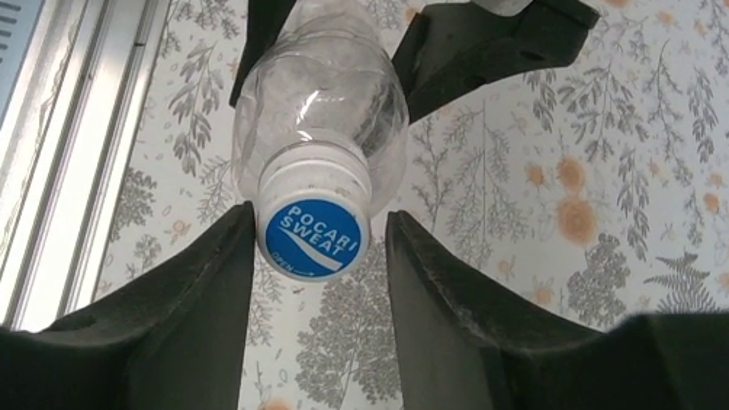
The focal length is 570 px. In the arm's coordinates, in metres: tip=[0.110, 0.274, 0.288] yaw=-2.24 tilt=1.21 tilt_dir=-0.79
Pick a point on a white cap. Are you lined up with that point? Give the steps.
White cap: pixel (312, 227)
Going straight down, the gripper lands at: (320, 222)
Offset right in the image ≈ -0.003 m
Offset up in the image ≈ -0.002 m
Image right, in the arm's axes = (cos(yaw), sin(yaw)) = (cos(-2.24), sin(-2.24)) = (-0.620, -0.784)
Image up, in the arm's axes = (-sin(yaw), cos(yaw)) = (0.784, -0.620)
Move = offset right · image right + offset up · image up = -0.003 · (-0.620, -0.784) + (-0.002) · (0.784, -0.620) = (0.000, 0.004) m
Goal = tip + move = (0.110, 0.274) + (0.000, 0.004) = (0.110, 0.278) m
Length of the move = √(0.000² + 0.004²) = 0.004 m
Lined up (within 0.02 m)? 0.004 < 0.02, so yes
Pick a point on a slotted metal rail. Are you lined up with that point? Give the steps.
Slotted metal rail: pixel (21, 93)
Going straight down, the gripper lands at: (320, 222)
Offset right in the image ≈ -0.142 m
Offset up in the image ≈ 0.135 m
Image right, in the arm's axes = (cos(yaw), sin(yaw)) = (cos(-2.24), sin(-2.24)) = (-0.620, -0.784)
Image up, in the arm's axes = (-sin(yaw), cos(yaw)) = (0.784, -0.620)
Move = offset right · image right + offset up · image up = -0.142 · (-0.620, -0.784) + 0.135 · (0.784, -0.620) = (0.194, 0.028) m
Goal = tip + move = (0.110, 0.274) + (0.194, 0.028) = (0.304, 0.302) m
Length of the move = √(0.194² + 0.028²) = 0.196 m
Lined up (within 0.02 m)? 0.196 ≥ 0.02, so no
